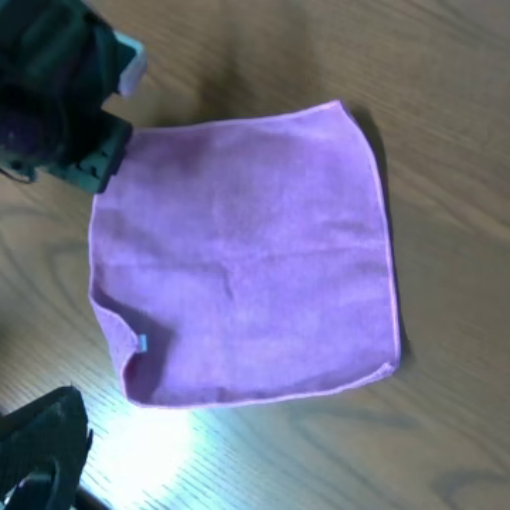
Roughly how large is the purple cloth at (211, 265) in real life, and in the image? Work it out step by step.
Actual size ≈ 30.3 cm
Edges: (90, 283), (389, 239)
Apparent size = √((389 - 90)² + (283 - 239)²) = 302 px
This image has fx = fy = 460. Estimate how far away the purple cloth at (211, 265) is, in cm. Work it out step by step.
Depth = focal length × actual size / apparent size = 460 × 30.3 / 302 = 46.2 cm
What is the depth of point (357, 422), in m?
0.402
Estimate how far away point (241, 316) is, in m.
0.439
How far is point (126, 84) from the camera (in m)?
0.371
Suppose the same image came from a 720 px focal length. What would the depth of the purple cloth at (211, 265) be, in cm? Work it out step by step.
Depth = focal length × actual size / apparent size = 720 × 30.3 / 302 = 72.2 cm
